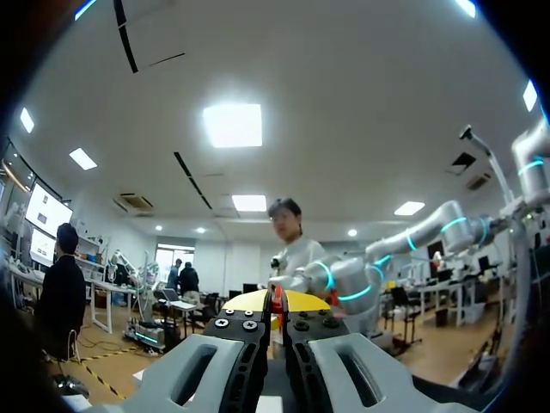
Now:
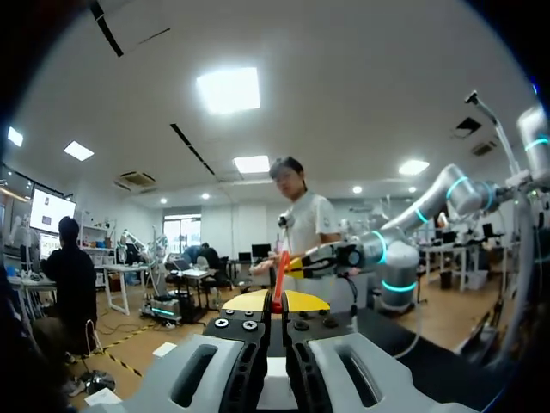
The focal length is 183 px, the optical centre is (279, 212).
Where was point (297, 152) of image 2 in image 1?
[295, 193]
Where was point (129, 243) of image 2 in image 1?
[120, 263]
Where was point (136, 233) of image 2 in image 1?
[128, 256]
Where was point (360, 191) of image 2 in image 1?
[355, 234]
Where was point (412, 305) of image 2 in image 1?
[407, 345]
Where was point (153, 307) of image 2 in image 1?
[137, 332]
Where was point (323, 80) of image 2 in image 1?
[324, 122]
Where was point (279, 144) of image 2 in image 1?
[278, 185]
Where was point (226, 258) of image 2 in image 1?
[216, 294]
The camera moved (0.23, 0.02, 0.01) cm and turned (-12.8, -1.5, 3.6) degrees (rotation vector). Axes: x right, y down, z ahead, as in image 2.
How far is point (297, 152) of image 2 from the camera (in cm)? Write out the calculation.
Same point in image 1: (295, 193)
Lens distortion: small
Without the rotation = (295, 193) rotated by (12.8, 1.5, -3.6) degrees = (298, 149)
Shift in y = 149 − 152 = -3 px, too small to triangulate
Depth ≈ 297.4 cm
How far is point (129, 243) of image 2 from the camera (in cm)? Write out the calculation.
Same point in image 1: (120, 263)
Lens distortion: too large to triangulate
Depth ≈ 295.2 cm
